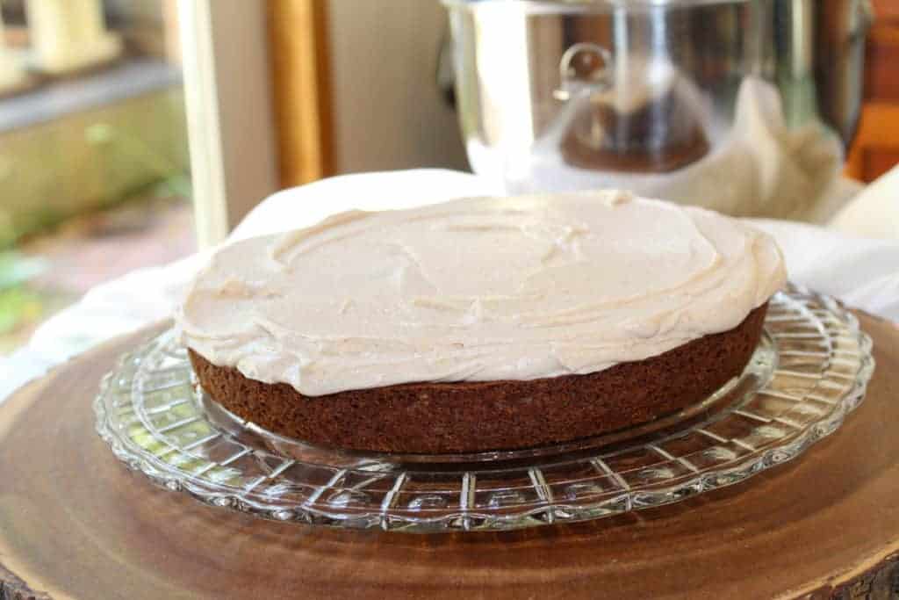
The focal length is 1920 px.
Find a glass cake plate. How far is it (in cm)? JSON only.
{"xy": [514, 480], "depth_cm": 72.0}
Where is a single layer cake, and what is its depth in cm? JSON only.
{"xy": [482, 321], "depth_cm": 75.4}
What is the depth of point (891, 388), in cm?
81.1
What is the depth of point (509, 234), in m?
0.868
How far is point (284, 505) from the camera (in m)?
0.701
